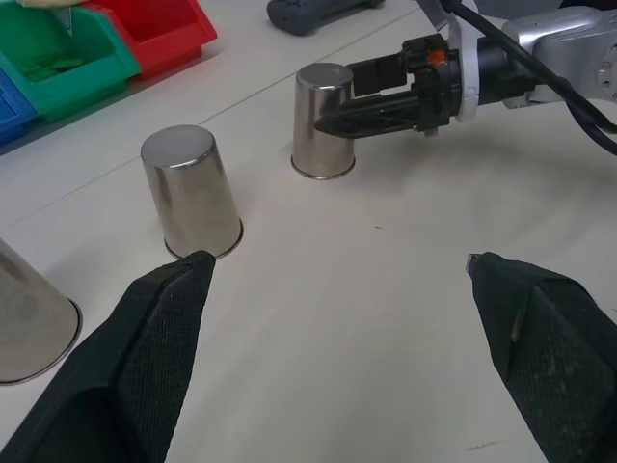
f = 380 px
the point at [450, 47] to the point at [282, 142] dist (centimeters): 16.4
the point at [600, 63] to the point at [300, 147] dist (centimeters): 21.4
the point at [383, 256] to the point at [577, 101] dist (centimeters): 15.8
